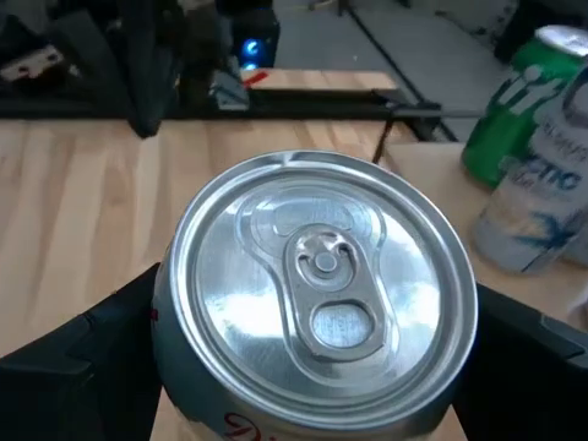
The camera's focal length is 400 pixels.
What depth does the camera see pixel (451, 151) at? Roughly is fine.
roughly 39 centimeters
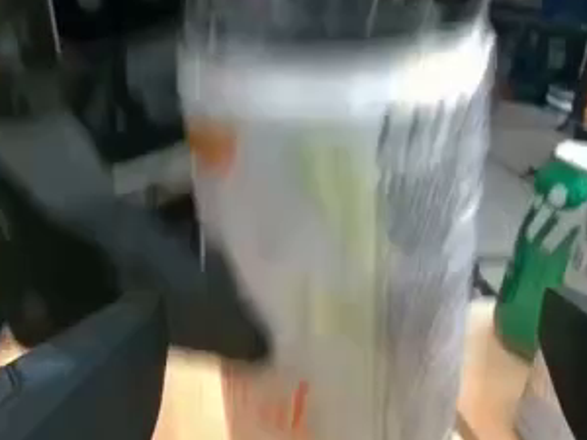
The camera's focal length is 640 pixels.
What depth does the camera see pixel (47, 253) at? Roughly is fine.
roughly 15 centimeters
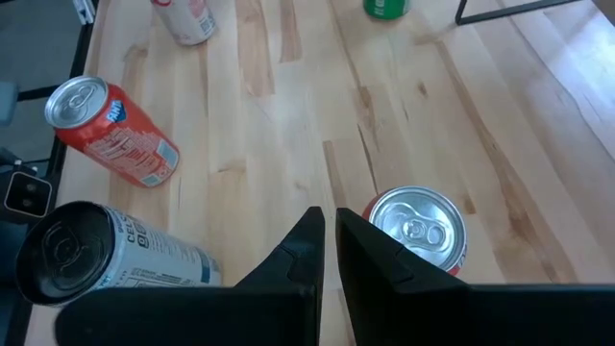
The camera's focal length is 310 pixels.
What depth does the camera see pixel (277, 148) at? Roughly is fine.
roughly 35 centimeters
